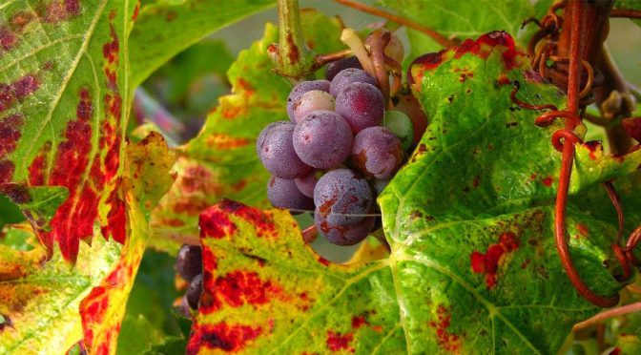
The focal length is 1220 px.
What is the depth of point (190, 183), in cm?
39.5
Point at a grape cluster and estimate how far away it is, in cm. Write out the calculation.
Pixel: (335, 151)
Edge pixels: (320, 233), (354, 57)
Size in pixels = √((354 - 320)² + (233 - 57)²) = 179 px
Actual size ≈ 4.1 cm
Distance = focal length · actual size / size in pixels = 1220 · 4.1 / 179 = 27.9 cm
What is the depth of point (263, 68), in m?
0.39
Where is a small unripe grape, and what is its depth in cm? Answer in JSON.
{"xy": [313, 103], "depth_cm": 28.4}
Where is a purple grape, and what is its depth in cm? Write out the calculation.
Pixel: (343, 231)
Edge pixels: (316, 227), (370, 231)
Size in pixels = √((370 - 316)² + (231 - 227)²) = 54 px
Actual size ≈ 1.3 cm
Distance = focal length · actual size / size in pixels = 1220 · 1.3 / 54 = 29.4 cm
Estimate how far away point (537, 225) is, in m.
0.27
